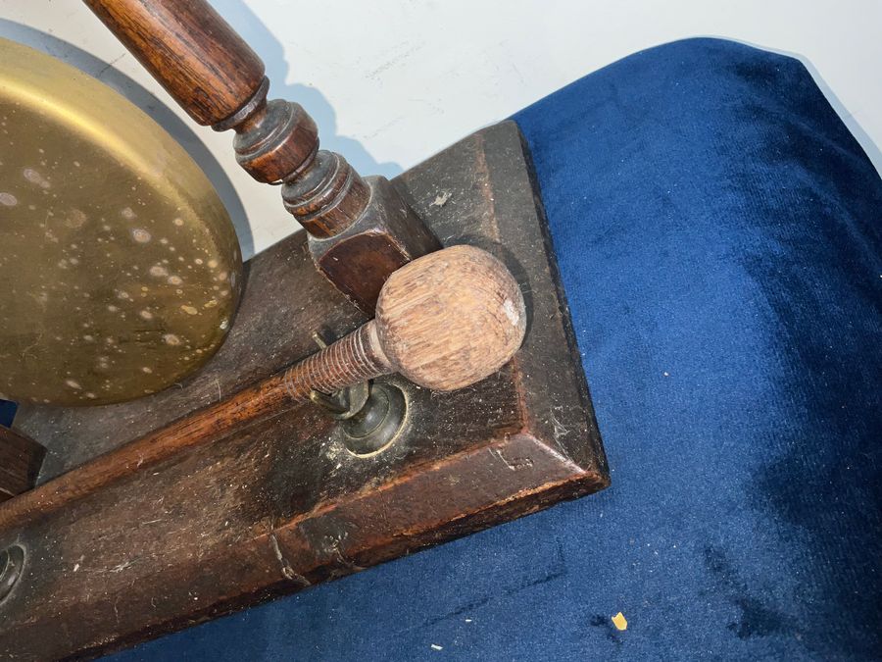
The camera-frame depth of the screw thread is 25.5 cm.
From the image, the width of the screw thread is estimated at 1.3 cm.
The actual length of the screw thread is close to 3.0 cm.
